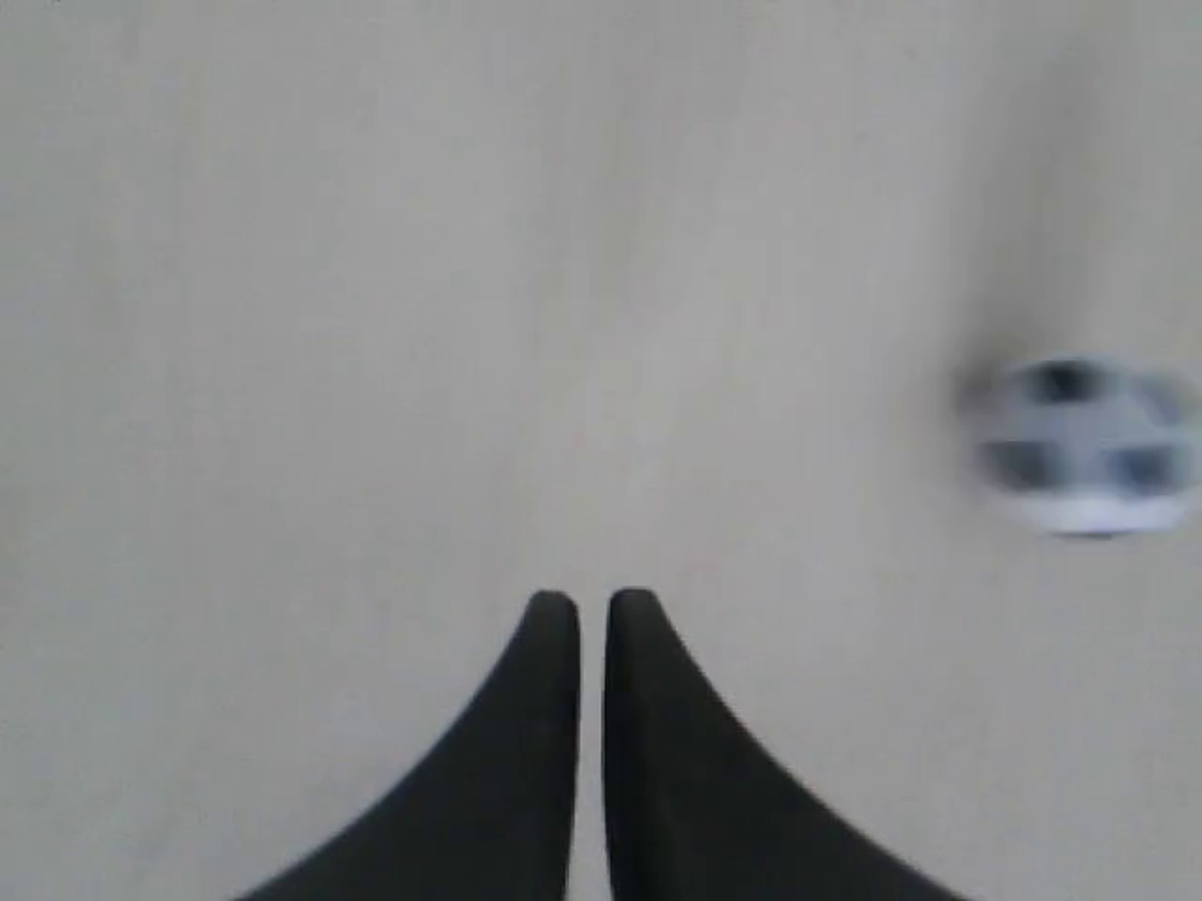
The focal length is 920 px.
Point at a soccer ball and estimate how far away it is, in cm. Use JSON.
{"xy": [1086, 440], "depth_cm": 19.4}
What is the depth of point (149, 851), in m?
0.130
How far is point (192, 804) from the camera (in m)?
0.131
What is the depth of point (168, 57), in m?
0.113
